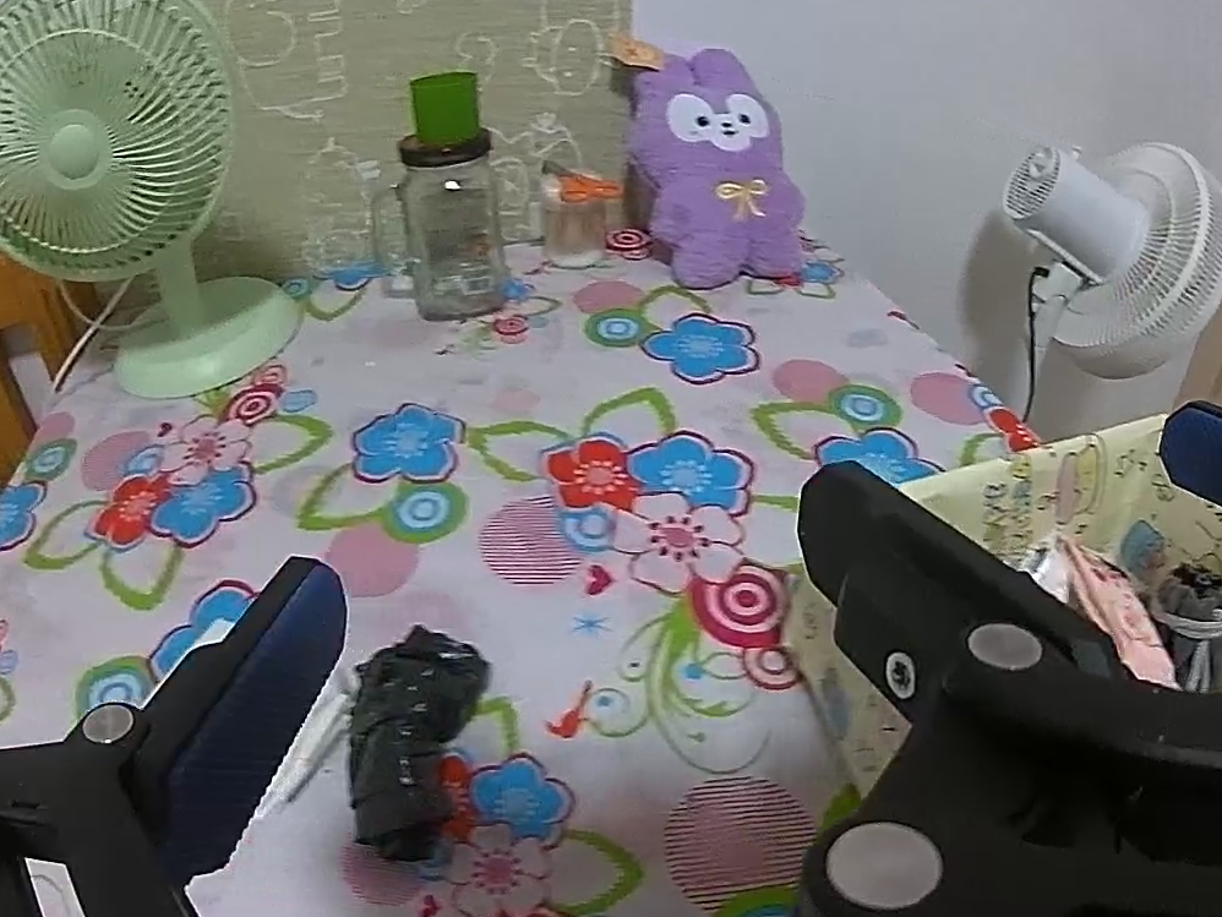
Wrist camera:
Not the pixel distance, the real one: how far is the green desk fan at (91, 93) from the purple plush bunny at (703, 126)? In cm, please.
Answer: 47.6
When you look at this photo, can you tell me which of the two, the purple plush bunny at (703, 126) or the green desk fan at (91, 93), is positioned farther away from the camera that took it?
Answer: purple plush bunny
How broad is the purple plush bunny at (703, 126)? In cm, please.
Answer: 11.7
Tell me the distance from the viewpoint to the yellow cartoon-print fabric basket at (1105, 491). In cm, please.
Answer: 30.6
